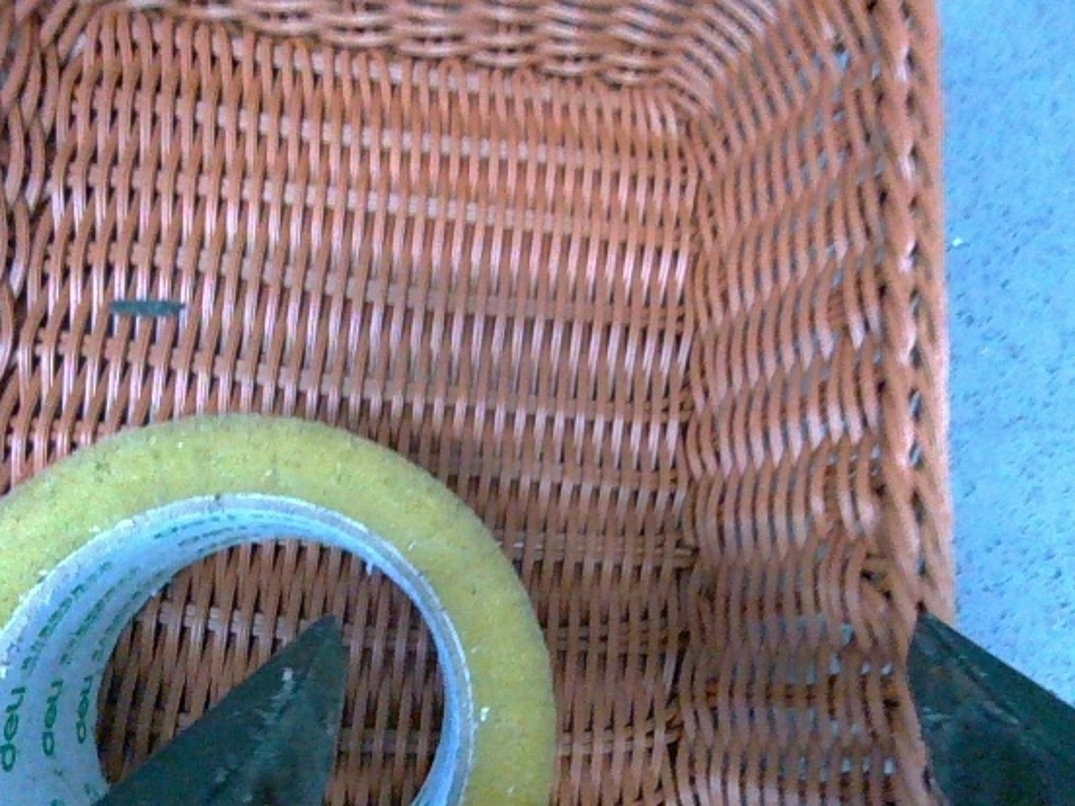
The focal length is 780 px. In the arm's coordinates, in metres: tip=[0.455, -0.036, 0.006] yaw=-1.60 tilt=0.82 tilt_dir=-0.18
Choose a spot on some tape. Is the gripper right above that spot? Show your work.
Tape: at (487, 627)
Where the gripper would land: (554, 648)
Error right in the picture: about -0.012 m
Error up in the picture: about 0.004 m
Picture right, in the arm's axes = (cos(yaw), sin(yaw)) = (cos(-1.60), sin(-1.60)) = (-0.029, -1.000)
Picture up, in the arm's axes = (-sin(yaw), cos(yaw)) = (1.000, -0.029)
Move = error right * picture right + error up * picture up = -0.012 * (-0.029, -1.000) + 0.004 * (1.000, -0.029) = (0.004, 0.012) m
Target = tip + move = (0.455, -0.036) + (0.004, 0.012) = (0.459, -0.024) m
Distance to move = sqrt(0.004^2 + 0.012^2) = 0.013 m
Lined up (within 0.02 m)? 0.013 < 0.02, so yes
